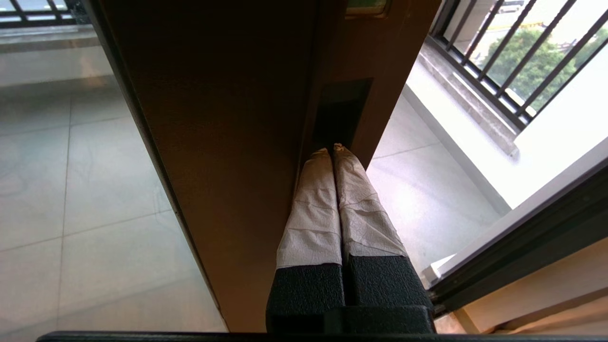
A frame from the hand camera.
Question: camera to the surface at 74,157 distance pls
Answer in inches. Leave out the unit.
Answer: 53.2

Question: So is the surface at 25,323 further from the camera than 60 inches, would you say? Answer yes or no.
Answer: no

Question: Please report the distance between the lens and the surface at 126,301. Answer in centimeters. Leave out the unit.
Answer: 105.5

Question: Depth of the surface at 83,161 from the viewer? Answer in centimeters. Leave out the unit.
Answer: 134.6

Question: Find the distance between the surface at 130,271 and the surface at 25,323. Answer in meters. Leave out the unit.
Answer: 0.319

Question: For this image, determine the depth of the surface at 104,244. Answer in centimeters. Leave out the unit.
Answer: 115.5

